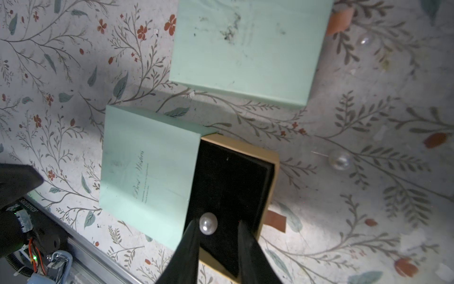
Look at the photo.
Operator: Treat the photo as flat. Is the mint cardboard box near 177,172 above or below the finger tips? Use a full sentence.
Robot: In the photo, the mint cardboard box near 177,172 is above the finger tips.
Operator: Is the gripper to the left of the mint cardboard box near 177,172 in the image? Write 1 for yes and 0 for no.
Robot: 0
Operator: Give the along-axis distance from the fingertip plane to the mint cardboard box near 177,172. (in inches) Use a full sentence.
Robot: Along the gripper's pointing direction, the mint cardboard box near 177,172 lies ahead of the fingertips by 1.3 inches.
